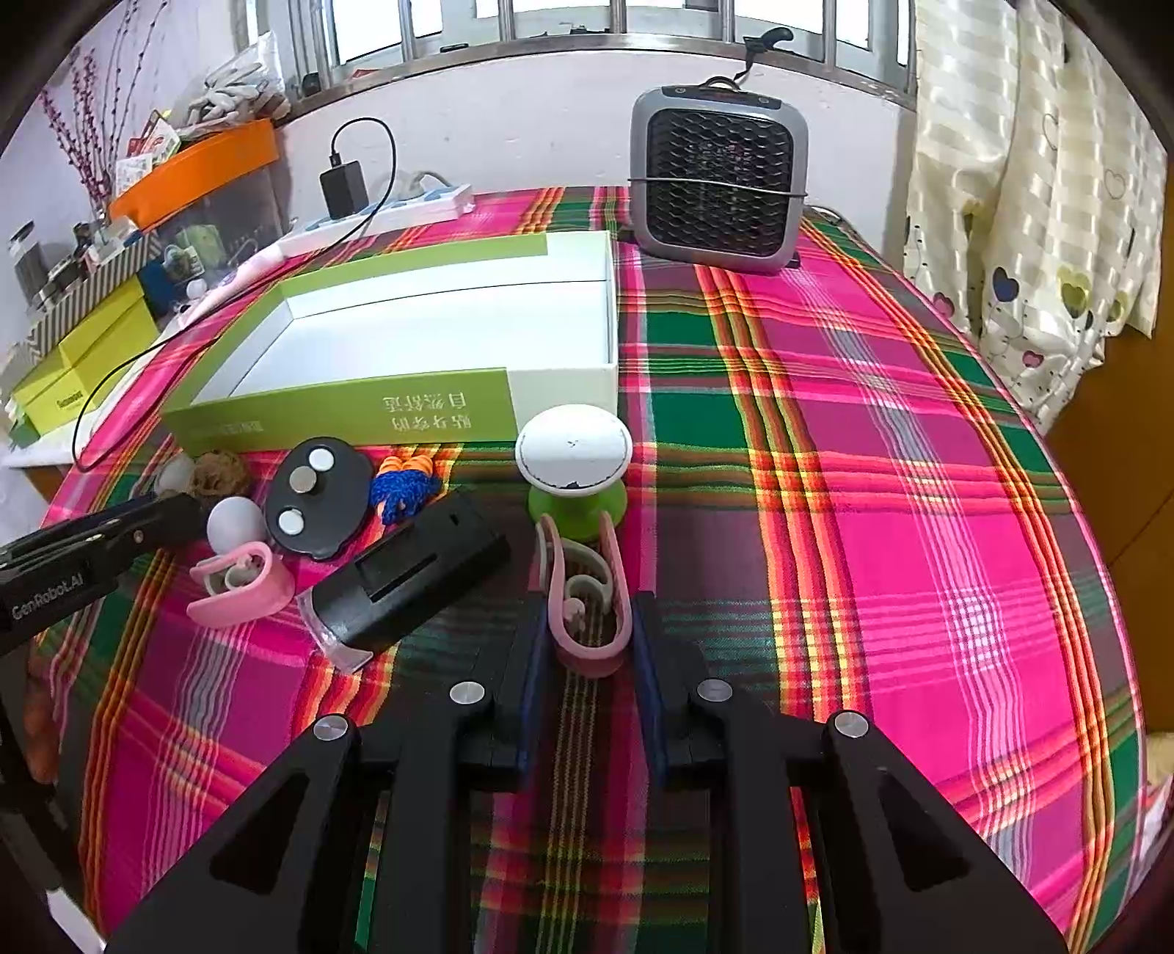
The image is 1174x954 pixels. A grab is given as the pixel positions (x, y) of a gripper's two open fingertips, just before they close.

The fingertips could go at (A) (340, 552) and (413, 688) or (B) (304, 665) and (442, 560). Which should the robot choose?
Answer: A

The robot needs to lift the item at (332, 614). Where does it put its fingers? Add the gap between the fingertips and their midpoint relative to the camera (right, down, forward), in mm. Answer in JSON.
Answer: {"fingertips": [[323, 679], [478, 499]], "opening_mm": 79, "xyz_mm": [-57, 29, 131]}

